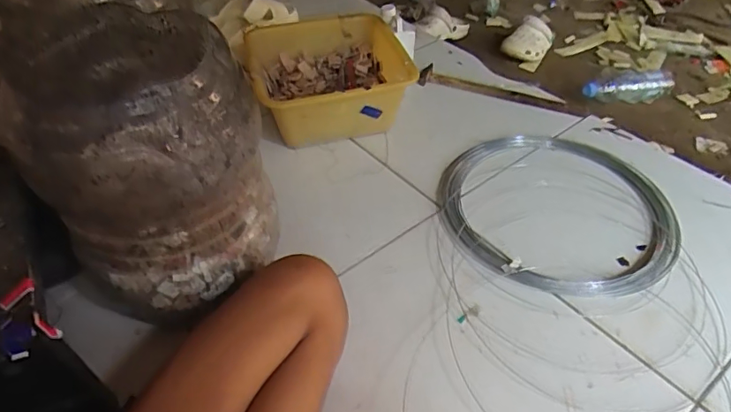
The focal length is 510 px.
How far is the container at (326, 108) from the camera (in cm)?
92.1
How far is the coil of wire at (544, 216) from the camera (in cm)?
76.9
